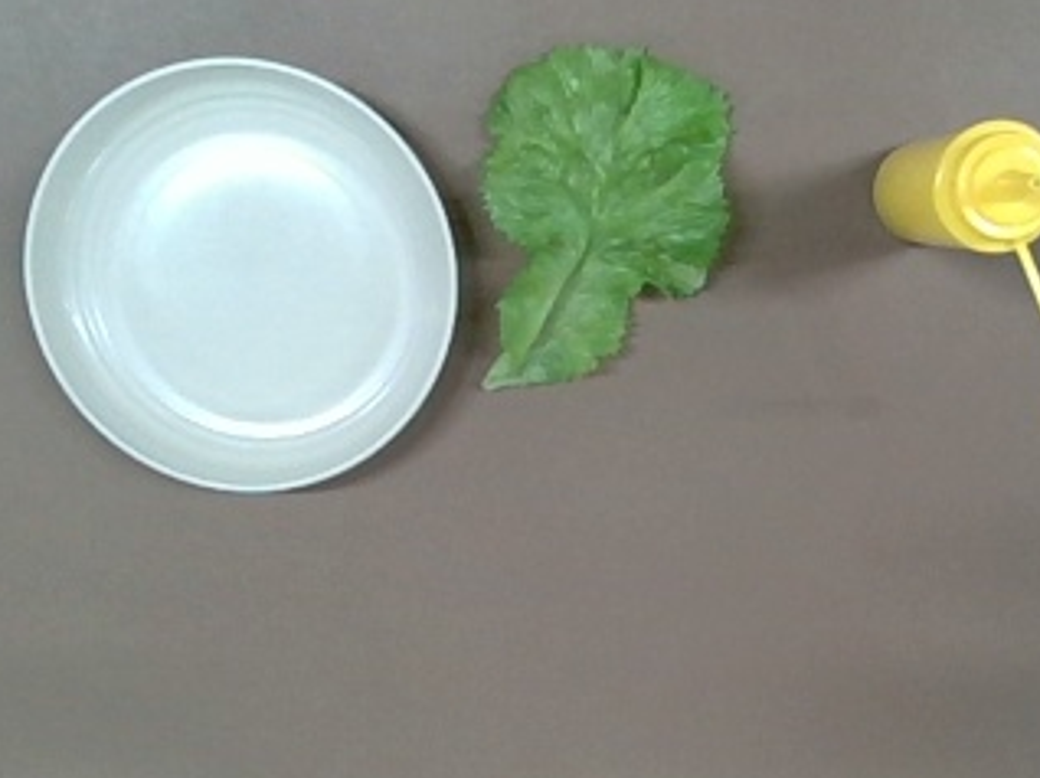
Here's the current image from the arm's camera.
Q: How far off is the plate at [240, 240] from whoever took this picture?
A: 59.6 cm.
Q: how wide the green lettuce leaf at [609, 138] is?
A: 10.8 cm.
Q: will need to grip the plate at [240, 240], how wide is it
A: 20.2 cm.
